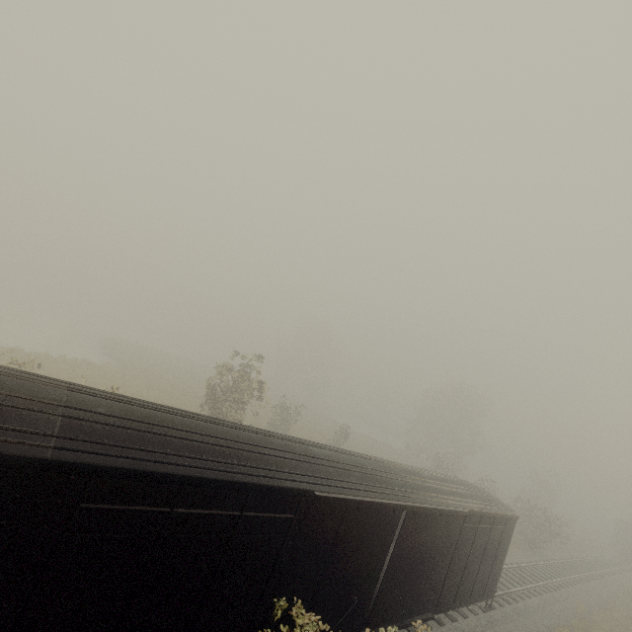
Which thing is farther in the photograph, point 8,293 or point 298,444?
point 8,293

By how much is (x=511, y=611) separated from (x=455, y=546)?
9.61 m

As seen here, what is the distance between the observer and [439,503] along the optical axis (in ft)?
33.7

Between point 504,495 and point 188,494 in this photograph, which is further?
point 504,495

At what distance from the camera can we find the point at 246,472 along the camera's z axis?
239 inches

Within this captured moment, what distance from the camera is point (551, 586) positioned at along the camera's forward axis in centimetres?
2152

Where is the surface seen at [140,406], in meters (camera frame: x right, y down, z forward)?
(-3.65, 1.88, 6.58)

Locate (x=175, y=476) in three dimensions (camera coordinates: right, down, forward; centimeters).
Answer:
(-225, 256, 505)

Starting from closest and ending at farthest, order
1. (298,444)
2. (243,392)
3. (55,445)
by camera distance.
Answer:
(55,445)
(298,444)
(243,392)

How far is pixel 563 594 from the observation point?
21.2 m

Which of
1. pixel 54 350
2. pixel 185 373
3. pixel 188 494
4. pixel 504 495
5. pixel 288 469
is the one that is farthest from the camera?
pixel 504 495

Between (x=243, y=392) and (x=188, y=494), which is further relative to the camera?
(x=243, y=392)

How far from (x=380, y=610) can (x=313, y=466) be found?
16.5 feet

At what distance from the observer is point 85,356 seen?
3100 centimetres

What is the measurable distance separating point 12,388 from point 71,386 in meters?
1.19

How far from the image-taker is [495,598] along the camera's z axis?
53.3 ft

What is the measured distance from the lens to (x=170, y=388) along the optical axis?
30734mm

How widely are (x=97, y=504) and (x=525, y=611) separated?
2275 centimetres
